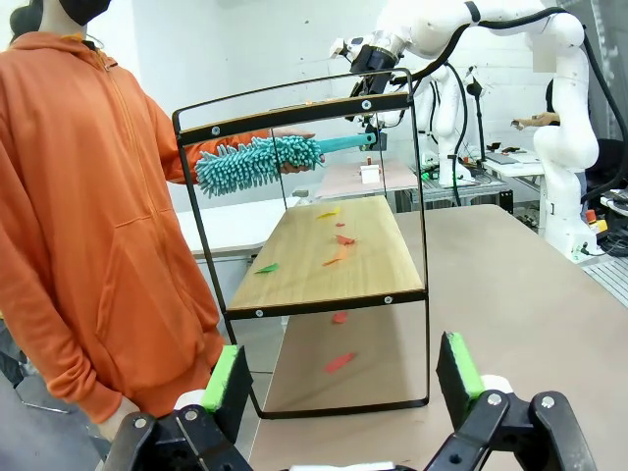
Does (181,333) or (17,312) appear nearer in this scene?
(17,312)

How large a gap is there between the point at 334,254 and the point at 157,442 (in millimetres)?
362

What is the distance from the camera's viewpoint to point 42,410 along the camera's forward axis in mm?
1262

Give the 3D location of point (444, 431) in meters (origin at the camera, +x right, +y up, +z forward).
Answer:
(0.143, -0.209, 0.335)

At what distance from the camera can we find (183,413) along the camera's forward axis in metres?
0.094

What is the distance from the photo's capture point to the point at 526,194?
3204 millimetres

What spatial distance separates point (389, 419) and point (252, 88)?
351.4 cm

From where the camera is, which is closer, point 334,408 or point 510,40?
point 334,408

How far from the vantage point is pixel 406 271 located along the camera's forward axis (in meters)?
0.363

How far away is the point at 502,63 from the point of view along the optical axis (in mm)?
2999

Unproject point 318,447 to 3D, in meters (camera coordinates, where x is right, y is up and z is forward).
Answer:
(0.004, -0.227, 0.345)

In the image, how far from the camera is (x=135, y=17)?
1.531 m

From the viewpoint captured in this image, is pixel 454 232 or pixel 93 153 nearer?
pixel 93 153

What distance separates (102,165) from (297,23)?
11.144 feet

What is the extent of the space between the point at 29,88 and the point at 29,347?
32.1cm

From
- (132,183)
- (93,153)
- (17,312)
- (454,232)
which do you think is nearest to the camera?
(17,312)

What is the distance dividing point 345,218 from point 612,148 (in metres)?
2.658

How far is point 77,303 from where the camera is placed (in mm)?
395

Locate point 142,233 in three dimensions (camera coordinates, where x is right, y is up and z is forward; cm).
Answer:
(-25.0, 1.2, 47.6)

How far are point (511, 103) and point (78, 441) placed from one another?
14.206 ft

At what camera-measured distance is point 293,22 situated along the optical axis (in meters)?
3.100

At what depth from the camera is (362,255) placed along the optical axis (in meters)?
0.424

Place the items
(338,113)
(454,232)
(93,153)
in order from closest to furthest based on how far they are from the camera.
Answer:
(338,113) → (93,153) → (454,232)
